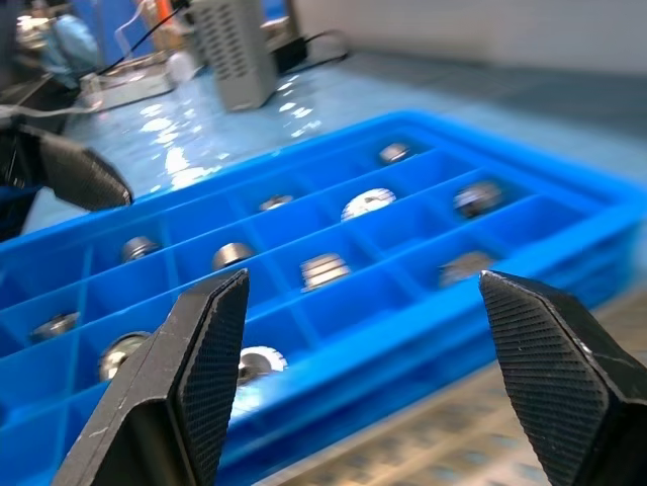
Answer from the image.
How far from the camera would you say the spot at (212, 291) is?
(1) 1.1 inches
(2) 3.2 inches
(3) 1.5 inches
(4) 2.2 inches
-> 2
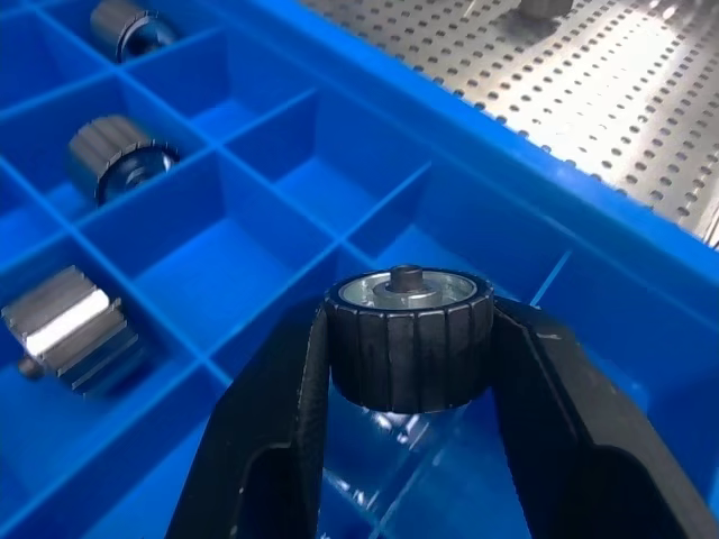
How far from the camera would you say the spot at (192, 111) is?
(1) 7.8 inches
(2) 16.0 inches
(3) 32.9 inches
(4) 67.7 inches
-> 1
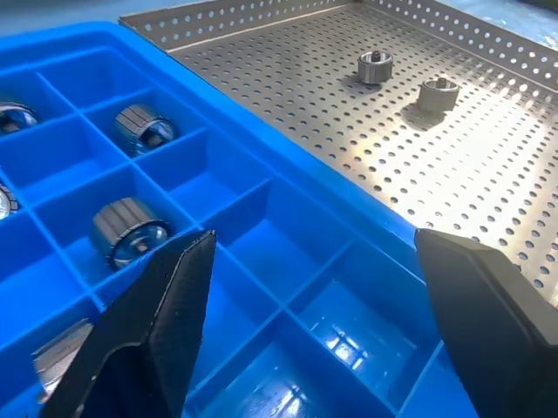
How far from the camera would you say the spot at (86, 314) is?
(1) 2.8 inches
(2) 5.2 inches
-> 2
